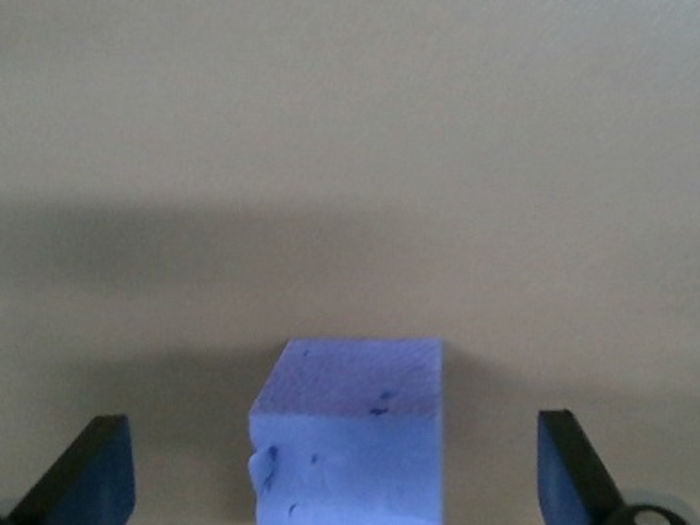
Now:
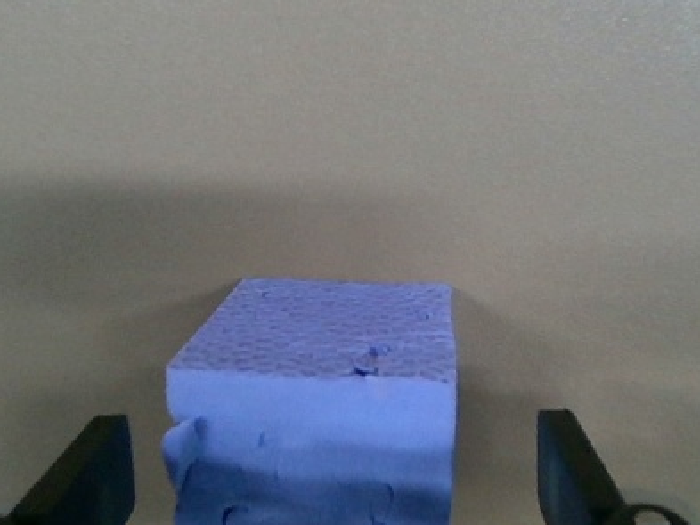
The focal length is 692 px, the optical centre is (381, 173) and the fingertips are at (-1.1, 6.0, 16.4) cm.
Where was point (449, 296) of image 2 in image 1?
[440, 348]
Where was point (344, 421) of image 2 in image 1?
[367, 445]
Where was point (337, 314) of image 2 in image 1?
[359, 367]
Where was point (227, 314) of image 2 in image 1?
[282, 369]
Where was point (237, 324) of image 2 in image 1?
[291, 378]
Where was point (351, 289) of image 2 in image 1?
[368, 346]
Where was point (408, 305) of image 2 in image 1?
[409, 357]
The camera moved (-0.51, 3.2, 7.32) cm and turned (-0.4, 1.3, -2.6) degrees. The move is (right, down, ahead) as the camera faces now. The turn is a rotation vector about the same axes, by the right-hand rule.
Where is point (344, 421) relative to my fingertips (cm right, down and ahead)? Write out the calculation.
Same point in image 1: (367, 445)
Lens distortion: small, but there's too little parallax to triangulate reliably
Depth ≈ 12.7 cm
Right of the camera = (x - centre x) · depth / focal length = (344 - 381) · 12.7 / 692 = -0.7 cm
Down from the camera = (y - centre y) · depth / focal length = (421 - 173) · 12.7 / 692 = 4.6 cm
From the fingertips = (right, down, depth) - fingertips = (-0.7, 4.6, 12.7) - (-1.1, 6.0, 16.4) = (0.4, -1.4, -3.7) cm
Would the fingertips close on that exact spot? maybe
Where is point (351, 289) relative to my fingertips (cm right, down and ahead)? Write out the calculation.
Same point in image 1: (368, 346)
Lens distortion: small
Without the rotation = (368, 346) rotated by (0.4, -1.3, 2.6) degrees = (345, 340)
Disparity in y = 340 - 289 = 51 px
Pixels from centre = 340 - 173 = 167 px
Depth = (focal length · move down - pixels from centre · move ahead) / disparity = (692 · 3.2 - 167 · 7.32) / 51 = (2214.4 - 1222.44) / 51 = 991.96 / 51 = 19.5 cm
Right of the camera = (x - centre x) · depth / focal length = (351 - 381) · 19.5 / 692 = -0.8 cm
Down from the camera = (y - centre y) · depth / focal length = (289 - 173) · 19.5 / 692 = 3.3 cm
From the fingertips = (right, down, depth) - fingertips = (-0.8, 3.3, 19.5) - (-1.1, 6.0, 16.4) = (0.3, -2.7, 3.1) cm
Would the fingertips close on that exact spot? no
